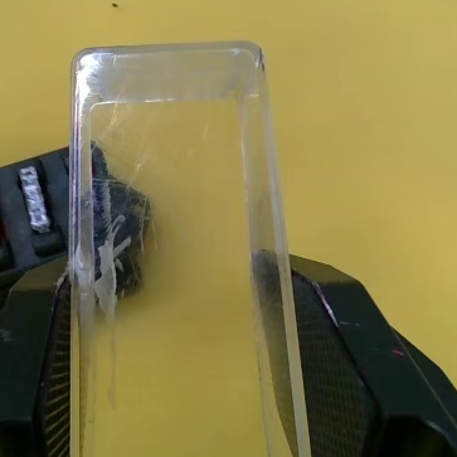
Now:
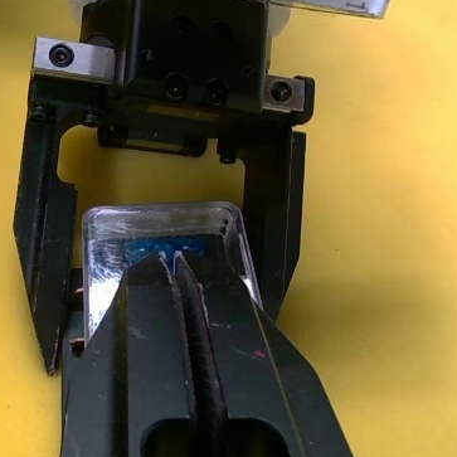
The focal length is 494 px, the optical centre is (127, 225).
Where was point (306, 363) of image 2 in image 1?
on the gripper
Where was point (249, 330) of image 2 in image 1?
on the gripper
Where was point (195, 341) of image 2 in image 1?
on the gripper
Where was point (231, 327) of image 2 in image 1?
on the gripper
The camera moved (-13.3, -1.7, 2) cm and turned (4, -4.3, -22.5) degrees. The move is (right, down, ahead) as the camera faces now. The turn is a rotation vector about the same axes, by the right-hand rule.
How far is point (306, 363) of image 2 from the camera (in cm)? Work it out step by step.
Same point in image 1: it moves with the camera, so can't triangulate
Estimated depth ≈ 6.6 cm
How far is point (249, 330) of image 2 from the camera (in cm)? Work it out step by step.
Same point in image 1: it moves with the camera, so can't triangulate
Estimated depth ≈ 6.8 cm
